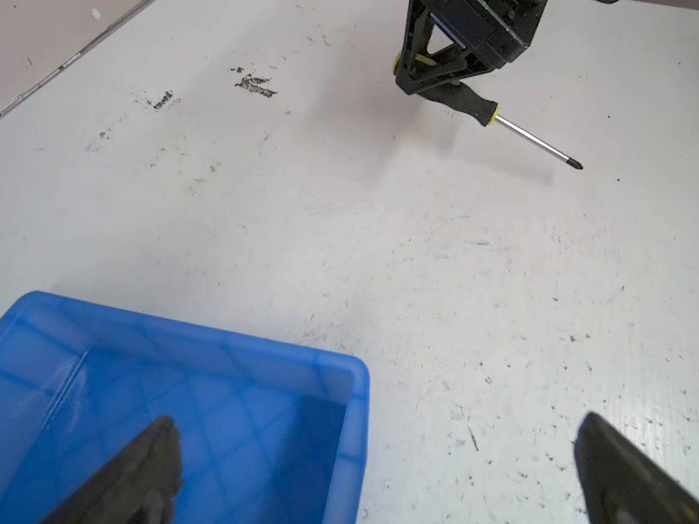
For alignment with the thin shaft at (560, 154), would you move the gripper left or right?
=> right
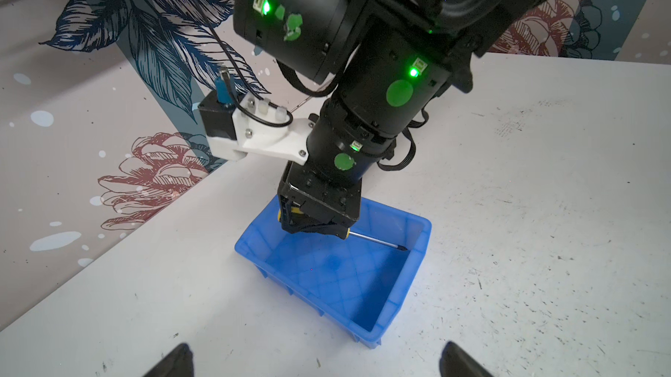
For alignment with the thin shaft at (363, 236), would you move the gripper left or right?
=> right
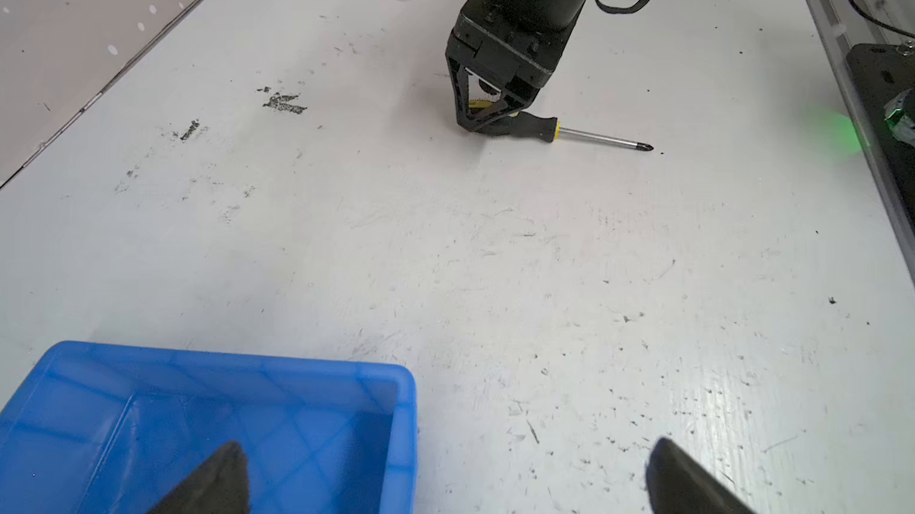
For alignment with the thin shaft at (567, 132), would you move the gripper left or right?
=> right
